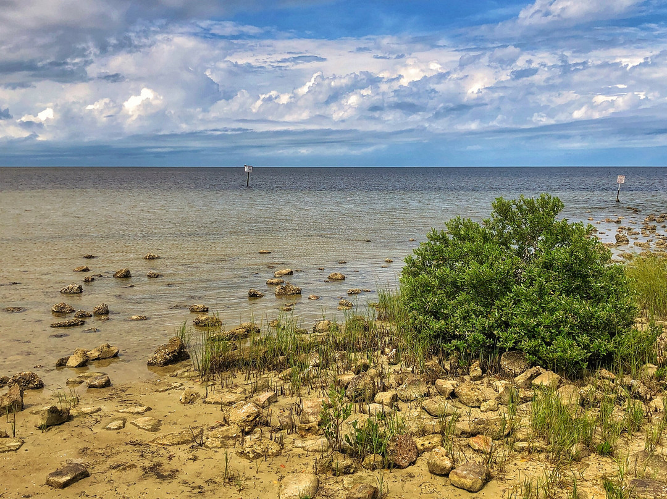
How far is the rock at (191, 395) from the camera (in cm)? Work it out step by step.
Edge pixels: (180, 397), (200, 396)
Real span: about 31.1 cm
Apparent span = sqrt((200 - 180)^2 + (397 - 396)^2) = 20 px
Focal length: about 510 px
Distance from the camera = focal length * real span / apparent span = 510 * 31.1 / 20 = 793.0 cm
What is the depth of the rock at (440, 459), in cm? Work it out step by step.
Edge pixels: (440, 446), (440, 475)
Real span: about 30.6 cm
Apparent span = 475 - 446 = 29 px
Distance from the camera = focal length * real span / apparent span = 510 * 30.6 / 29 = 538.1 cm
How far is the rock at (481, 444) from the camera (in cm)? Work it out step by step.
Edge pixels: (468, 443), (492, 443)
Real span: about 27.4 cm
Apparent span = 492 - 468 = 24 px
Distance from the camera = focal length * real span / apparent span = 510 * 27.4 / 24 = 582.2 cm
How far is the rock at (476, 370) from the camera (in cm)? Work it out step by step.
Edge pixels: (475, 360), (475, 380)
Real span: about 30.1 cm
Apparent span = 380 - 360 = 20 px
Distance from the camera = focal length * real span / apparent span = 510 * 30.1 / 20 = 767.5 cm
